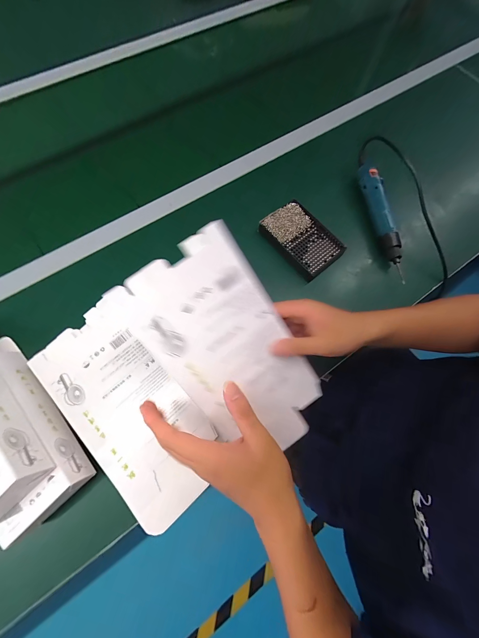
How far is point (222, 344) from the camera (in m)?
0.29
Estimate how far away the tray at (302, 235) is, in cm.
46.7
